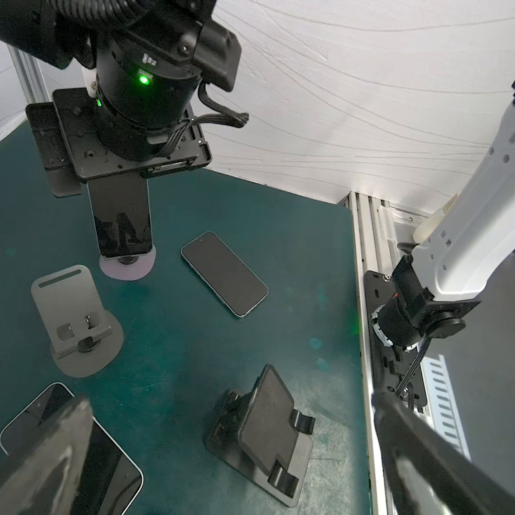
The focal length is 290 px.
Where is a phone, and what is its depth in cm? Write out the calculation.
Pixel: (221, 269)
Edge pixels: (192, 240), (256, 306)
Span in the image = √((256 - 192)² + (306 - 240)²) = 92 px
Real span ≈ 14.7 cm
Distance from the camera = focal length × real span / span in the image = 290 × 14.7 / 92 = 46.3 cm
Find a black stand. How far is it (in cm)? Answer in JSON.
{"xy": [258, 437], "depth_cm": 25.1}
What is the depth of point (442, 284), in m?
0.314
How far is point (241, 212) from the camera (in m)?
0.557
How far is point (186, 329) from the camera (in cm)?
40.5
